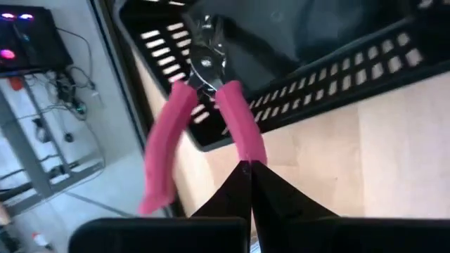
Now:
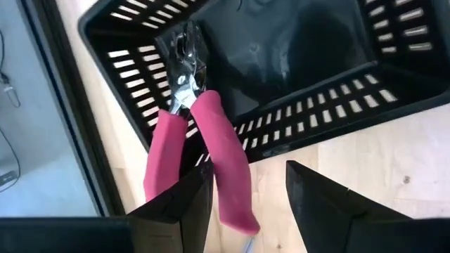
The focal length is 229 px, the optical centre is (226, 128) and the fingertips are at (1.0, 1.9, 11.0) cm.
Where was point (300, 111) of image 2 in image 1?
[323, 78]
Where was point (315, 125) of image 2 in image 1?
[333, 92]
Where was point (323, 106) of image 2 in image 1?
[346, 72]
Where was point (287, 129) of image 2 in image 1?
[306, 97]
